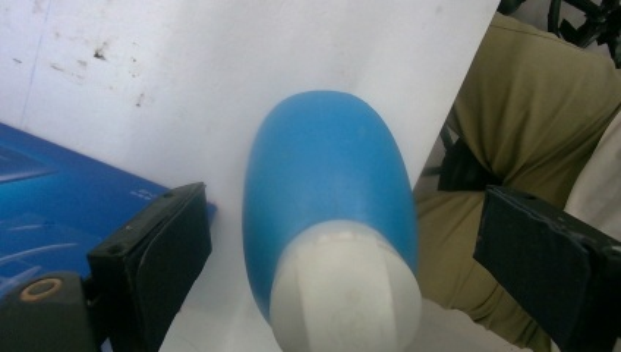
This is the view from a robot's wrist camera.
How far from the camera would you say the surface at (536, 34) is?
14.2 in
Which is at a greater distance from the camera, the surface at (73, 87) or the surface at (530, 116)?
The surface at (530, 116)
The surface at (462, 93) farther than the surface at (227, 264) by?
4.8 in
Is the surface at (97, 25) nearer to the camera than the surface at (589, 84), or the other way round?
The surface at (97, 25)
